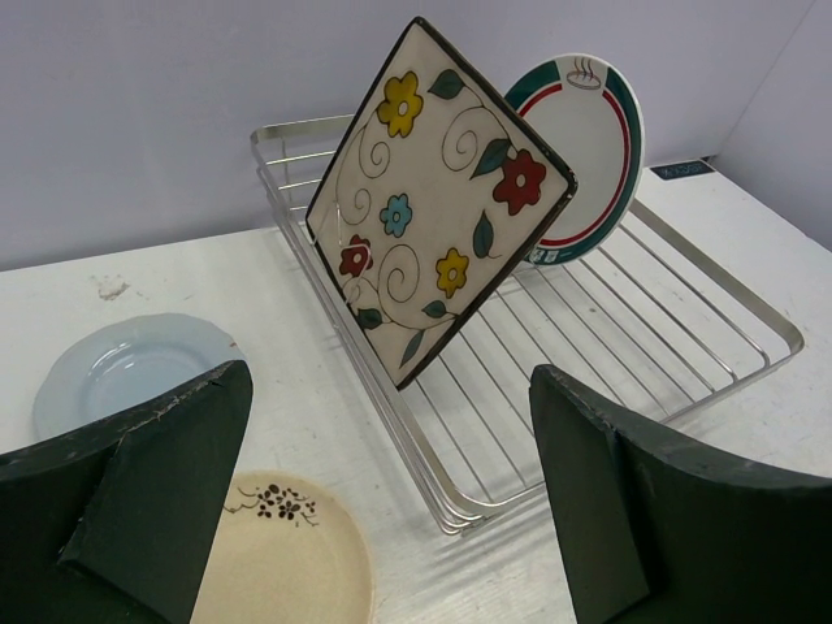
Relative to the cream plate @ (x=280, y=559), is the gripper on the right or the left in this photo? Right.
To bring the square floral plate @ (x=436, y=195) into line with the stationary gripper, toward which side of the picture should it be moved? Left.
Given that the blue-grey plate @ (x=117, y=371) won't move, must the square floral plate @ (x=436, y=195) go left or right to reach it? Left.
Which way in the image, up or down, should the robot move the square floral plate @ (x=436, y=195) to put it at the cream plate @ (x=280, y=559)? Down.
In the image, does the cream plate @ (x=280, y=559) appear up or down from the blue-grey plate @ (x=117, y=371)? Down.
